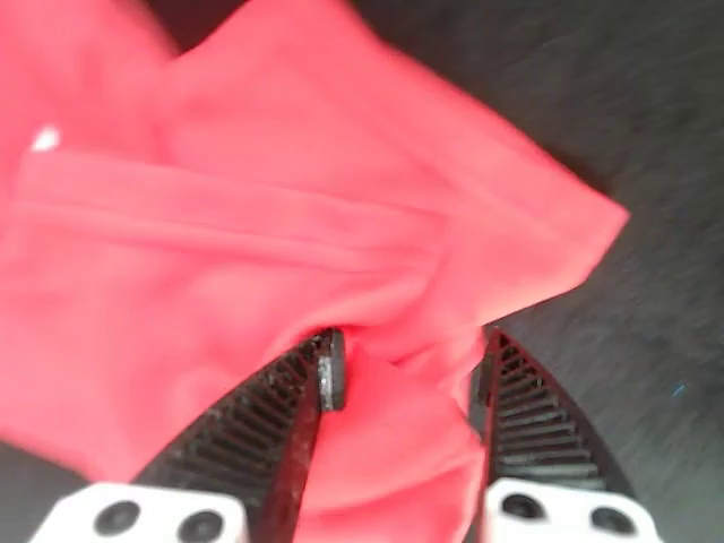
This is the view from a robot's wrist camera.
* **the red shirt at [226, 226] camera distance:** 142 millimeters.
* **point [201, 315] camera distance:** 152 millimeters.
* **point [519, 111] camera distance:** 140 millimeters.
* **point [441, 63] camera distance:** 136 millimeters.
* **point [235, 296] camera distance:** 148 millimeters.
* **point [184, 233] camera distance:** 144 millimeters.
